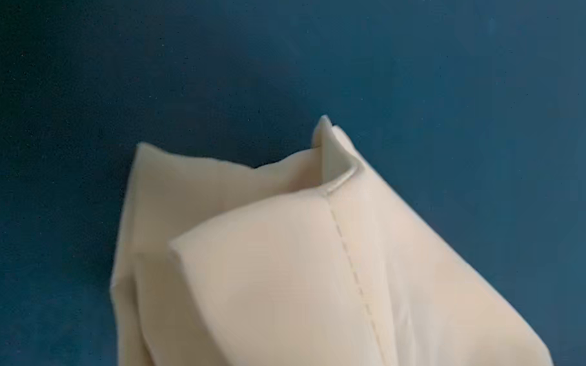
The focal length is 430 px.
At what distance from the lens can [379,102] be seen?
308mm

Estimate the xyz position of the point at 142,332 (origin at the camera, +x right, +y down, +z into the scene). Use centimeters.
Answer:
(-6.2, 6.1, 19.7)

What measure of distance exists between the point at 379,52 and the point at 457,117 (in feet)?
0.28

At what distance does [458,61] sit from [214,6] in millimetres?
199

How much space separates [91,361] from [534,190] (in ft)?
1.23

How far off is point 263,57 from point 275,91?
19mm

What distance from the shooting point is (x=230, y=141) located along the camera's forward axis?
254mm

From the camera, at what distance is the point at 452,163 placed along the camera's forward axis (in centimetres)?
33.5

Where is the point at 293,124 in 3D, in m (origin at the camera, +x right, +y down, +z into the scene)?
(0.003, -0.032, 0.274)

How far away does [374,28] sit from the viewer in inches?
12.41

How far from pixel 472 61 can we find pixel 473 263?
0.16m

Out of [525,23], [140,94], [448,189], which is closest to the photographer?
[140,94]

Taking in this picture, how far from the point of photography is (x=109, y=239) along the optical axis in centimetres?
22.0

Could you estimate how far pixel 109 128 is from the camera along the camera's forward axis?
22.9 cm

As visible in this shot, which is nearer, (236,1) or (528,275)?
(236,1)

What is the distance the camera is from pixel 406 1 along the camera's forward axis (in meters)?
0.34

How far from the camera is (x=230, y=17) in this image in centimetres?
26.6

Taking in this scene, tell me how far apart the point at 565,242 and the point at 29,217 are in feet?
1.43

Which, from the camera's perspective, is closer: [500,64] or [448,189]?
[448,189]

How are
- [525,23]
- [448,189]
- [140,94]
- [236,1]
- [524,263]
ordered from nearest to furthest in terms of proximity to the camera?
[140,94] → [236,1] → [448,189] → [524,263] → [525,23]

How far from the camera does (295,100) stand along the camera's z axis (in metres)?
0.28

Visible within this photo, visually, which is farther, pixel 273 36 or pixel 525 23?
pixel 525 23

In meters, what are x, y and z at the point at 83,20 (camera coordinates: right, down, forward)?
(-0.090, -0.066, 0.232)
